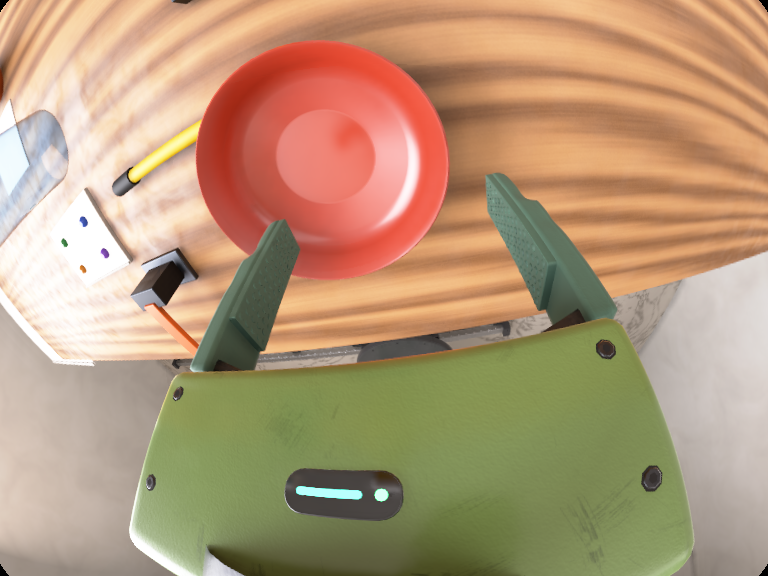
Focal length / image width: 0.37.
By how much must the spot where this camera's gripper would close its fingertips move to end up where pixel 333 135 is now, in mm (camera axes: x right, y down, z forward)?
(-41, -83, 61)

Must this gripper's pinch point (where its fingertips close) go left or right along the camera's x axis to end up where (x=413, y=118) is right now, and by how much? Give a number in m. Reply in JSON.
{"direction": "right", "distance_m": 0.020}

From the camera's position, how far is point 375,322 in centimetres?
36.8

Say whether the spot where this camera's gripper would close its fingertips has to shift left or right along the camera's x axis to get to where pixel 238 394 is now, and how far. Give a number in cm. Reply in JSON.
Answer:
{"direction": "left", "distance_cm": 3.2}

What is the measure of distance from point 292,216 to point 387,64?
0.519ft

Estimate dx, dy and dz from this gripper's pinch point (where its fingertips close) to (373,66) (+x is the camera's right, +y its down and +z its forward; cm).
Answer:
(-0.7, -10.1, 0.0)

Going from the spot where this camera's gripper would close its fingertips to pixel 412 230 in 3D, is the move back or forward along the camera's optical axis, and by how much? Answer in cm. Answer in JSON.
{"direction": "forward", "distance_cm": 8.3}

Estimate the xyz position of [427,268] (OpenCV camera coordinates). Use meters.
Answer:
(0.047, -0.021, 0.305)

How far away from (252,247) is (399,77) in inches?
7.07

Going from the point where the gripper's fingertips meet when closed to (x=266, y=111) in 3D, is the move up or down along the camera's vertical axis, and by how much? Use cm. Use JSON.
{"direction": "up", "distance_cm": 9.9}

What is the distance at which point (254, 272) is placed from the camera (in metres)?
0.111

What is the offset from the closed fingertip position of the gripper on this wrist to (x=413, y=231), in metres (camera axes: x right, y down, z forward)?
(0.023, -0.007, 0.082)

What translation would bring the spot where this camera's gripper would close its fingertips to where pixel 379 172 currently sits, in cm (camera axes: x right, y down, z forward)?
(-0.4, -5.7, 8.2)

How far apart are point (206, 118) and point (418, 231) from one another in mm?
182

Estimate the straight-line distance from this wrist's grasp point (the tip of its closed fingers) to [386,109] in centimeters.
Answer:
10.1

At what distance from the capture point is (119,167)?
0.202m

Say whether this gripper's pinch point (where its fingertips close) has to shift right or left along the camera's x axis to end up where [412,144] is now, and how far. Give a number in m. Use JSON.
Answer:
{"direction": "right", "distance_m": 0.021}

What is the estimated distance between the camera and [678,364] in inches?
51.14

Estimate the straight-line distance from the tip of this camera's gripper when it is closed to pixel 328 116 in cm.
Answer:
11.6

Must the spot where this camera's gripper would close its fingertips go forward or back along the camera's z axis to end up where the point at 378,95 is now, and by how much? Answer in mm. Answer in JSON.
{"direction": "forward", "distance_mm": 32}
